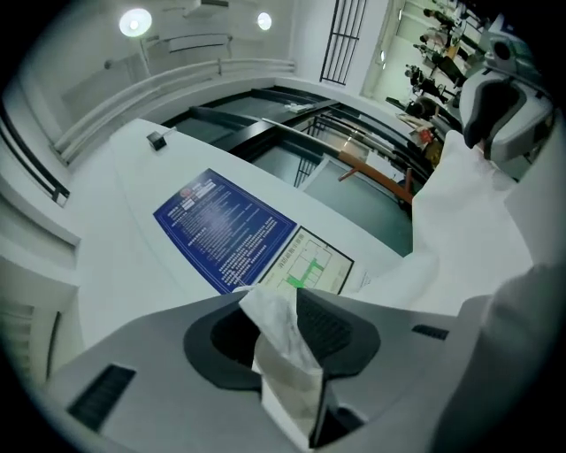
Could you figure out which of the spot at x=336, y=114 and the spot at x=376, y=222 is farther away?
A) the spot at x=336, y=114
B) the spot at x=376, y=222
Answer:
A)
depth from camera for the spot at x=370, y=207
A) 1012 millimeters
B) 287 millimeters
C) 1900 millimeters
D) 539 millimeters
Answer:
A)
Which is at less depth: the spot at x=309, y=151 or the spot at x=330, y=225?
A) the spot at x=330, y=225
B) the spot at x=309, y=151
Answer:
A)
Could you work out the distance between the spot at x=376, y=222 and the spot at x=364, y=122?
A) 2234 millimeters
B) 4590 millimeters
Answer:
A)
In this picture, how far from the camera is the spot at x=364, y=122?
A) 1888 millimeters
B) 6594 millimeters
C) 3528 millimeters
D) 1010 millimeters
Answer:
A)
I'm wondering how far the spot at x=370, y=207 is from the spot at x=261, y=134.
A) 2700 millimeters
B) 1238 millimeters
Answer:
B)
